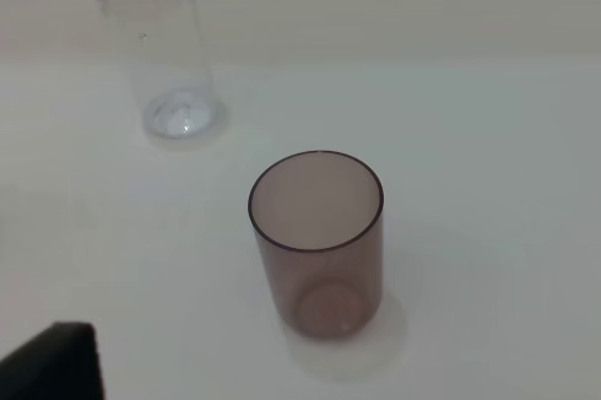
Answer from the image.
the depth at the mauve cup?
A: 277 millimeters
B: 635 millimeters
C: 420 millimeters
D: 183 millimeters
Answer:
C
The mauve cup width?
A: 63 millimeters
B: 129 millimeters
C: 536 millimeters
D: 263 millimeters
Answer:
A
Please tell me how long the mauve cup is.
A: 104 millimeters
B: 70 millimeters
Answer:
A
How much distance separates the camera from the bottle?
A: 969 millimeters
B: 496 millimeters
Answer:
B
